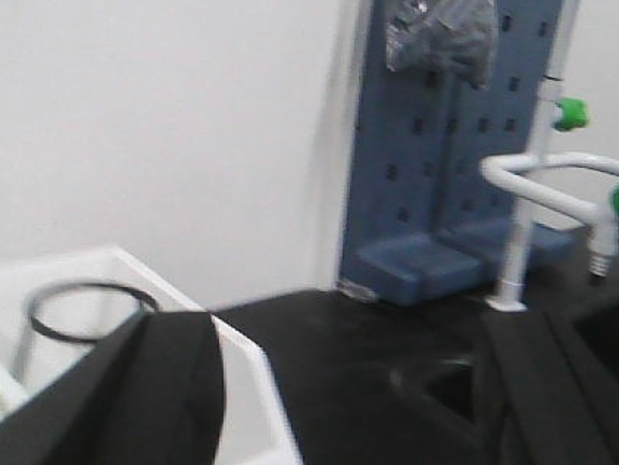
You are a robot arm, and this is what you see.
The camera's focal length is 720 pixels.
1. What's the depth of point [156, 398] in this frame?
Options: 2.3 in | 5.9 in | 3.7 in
3.7 in
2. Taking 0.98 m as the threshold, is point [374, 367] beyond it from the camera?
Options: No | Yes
No
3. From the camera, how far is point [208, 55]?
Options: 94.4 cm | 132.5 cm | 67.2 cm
67.2 cm
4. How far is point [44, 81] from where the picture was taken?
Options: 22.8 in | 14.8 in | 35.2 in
22.8 in
